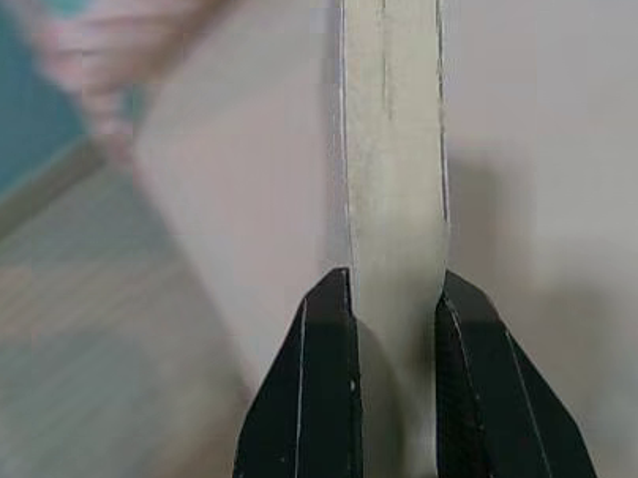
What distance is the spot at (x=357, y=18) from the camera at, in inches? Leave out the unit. 3.9
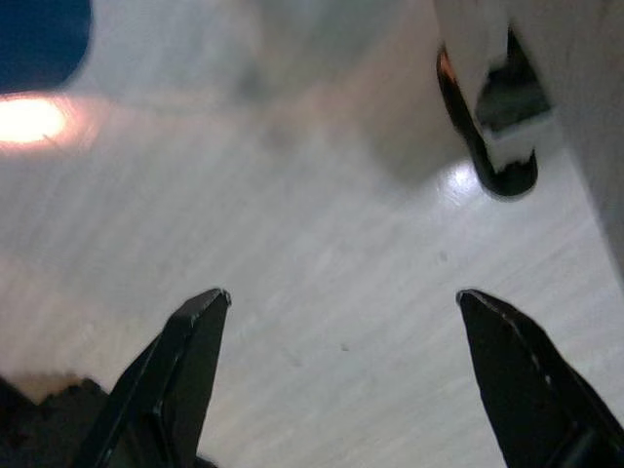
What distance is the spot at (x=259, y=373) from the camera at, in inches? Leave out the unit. 25.4
